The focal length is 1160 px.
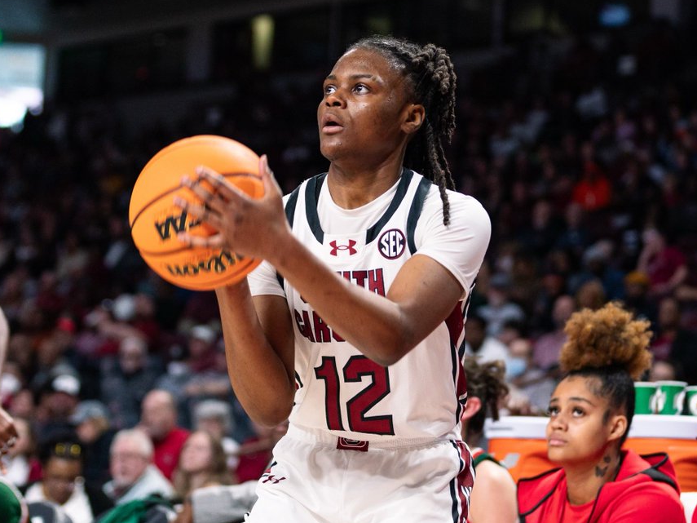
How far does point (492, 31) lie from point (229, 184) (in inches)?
605

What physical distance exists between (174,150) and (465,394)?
947mm

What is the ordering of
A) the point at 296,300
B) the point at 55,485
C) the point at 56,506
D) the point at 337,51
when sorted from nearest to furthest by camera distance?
the point at 296,300 → the point at 56,506 → the point at 55,485 → the point at 337,51

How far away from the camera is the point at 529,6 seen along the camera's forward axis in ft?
54.1

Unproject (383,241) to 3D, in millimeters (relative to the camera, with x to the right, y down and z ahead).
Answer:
(79, -46, 2620)

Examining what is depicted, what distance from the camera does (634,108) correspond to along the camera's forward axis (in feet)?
42.4

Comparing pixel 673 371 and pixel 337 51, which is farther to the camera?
pixel 337 51

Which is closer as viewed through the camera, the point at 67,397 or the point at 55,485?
the point at 55,485

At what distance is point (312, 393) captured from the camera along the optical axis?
266 cm

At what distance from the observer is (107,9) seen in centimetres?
2004

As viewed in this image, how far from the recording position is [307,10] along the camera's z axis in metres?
18.7

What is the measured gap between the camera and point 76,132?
19758mm

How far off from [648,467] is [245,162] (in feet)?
7.12

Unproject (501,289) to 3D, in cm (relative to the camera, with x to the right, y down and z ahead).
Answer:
(136, 25, 1043)

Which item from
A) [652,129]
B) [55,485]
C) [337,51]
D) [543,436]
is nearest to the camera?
[543,436]

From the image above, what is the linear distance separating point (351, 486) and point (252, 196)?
0.73 meters

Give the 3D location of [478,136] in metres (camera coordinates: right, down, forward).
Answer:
(1.56, -1.49, 13.99)

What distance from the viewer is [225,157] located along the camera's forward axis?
225 centimetres

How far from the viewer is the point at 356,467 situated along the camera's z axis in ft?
8.44

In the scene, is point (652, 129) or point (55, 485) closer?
point (55, 485)

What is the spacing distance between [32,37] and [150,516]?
18.4m

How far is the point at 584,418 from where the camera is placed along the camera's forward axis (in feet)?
12.5

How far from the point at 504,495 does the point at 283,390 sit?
1201 mm
